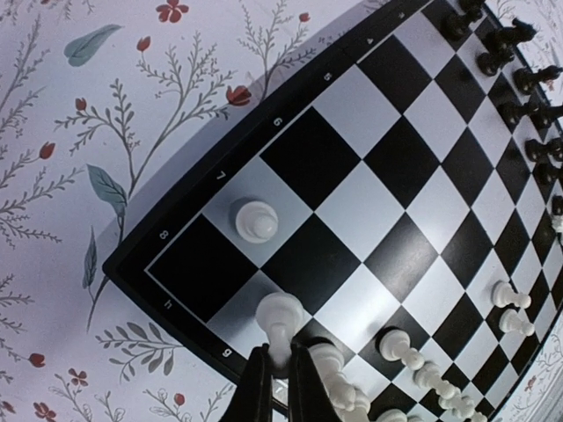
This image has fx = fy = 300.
> What distance separates the spot at 223,330 from the camera?
[1] 6 cm
[2] 11 cm
[2] 11 cm
> How far away from the viewer does the spot at 301,47 sit?
[1] 9 cm
[2] 14 cm
[2] 14 cm
> Please verify whether the lens is less than 7 cm from the spot at 330,167.
[1] No
[2] Yes
[1] No
> Give me the range from the camera to the spot at 488,262.
[1] 9 cm
[2] 21 cm
[3] 14 cm
[3] 14 cm
> What's the spatial distance between the spot at 330,167 and the spot at 127,218?
[1] 9 cm
[2] 20 cm
[1] 9 cm
> The spot at 68,14 is how far from the spot at 488,262?
[1] 14 cm
[2] 27 cm
[2] 27 cm
> Compute the norm of the vector from the spot at 301,47 to the spot at 63,147.
[1] 6 cm
[2] 13 cm
[2] 13 cm
